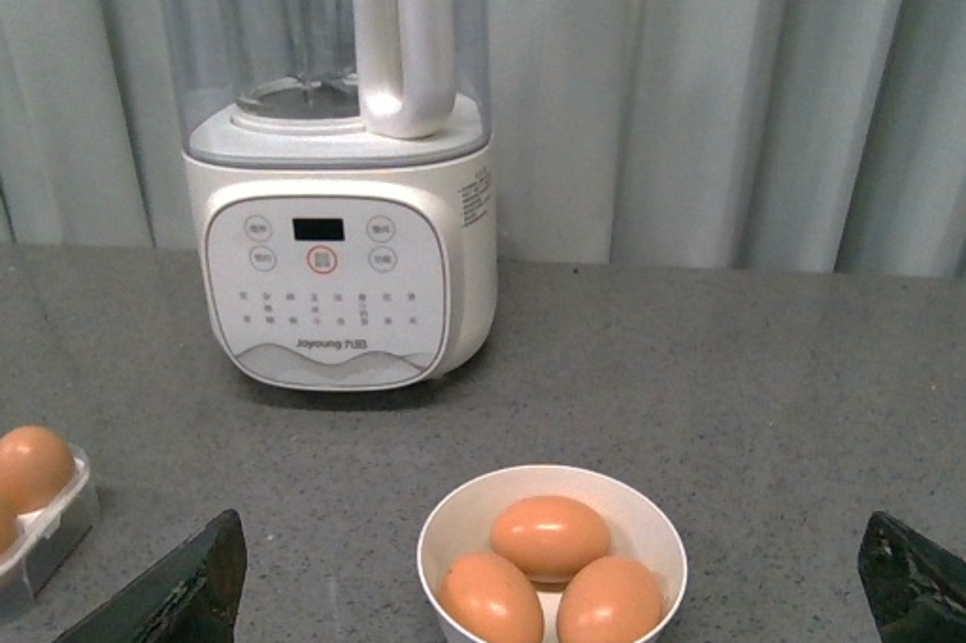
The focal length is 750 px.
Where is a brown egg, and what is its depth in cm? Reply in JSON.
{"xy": [485, 593], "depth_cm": 32.2}
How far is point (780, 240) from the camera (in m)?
0.740
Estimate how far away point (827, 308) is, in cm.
65.7
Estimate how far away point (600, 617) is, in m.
0.310
